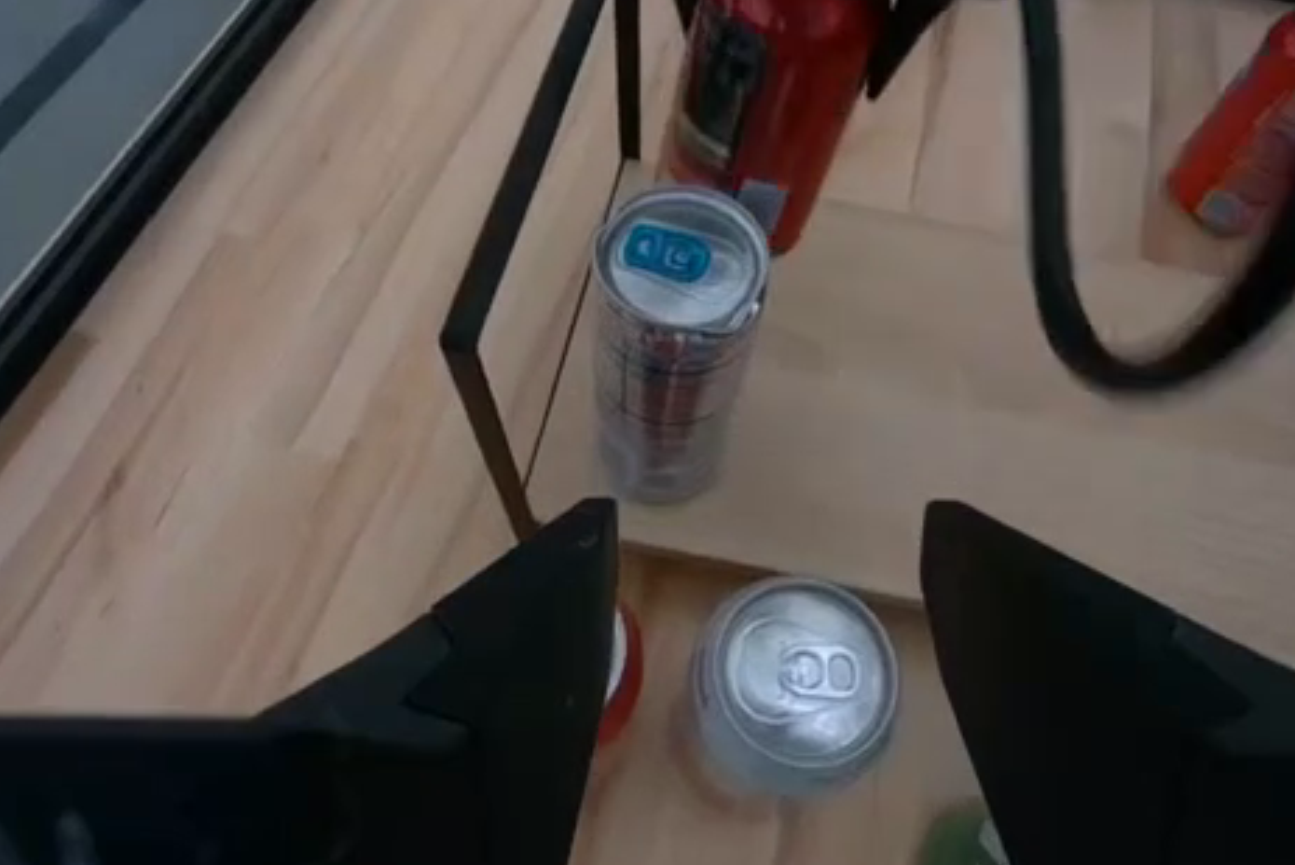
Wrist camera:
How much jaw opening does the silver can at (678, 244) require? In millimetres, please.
47 millimetres

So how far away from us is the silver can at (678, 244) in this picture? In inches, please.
10.6 inches

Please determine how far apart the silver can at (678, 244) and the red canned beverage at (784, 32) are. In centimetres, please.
8.1 centimetres

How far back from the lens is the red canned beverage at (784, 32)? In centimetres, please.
28.9 centimetres

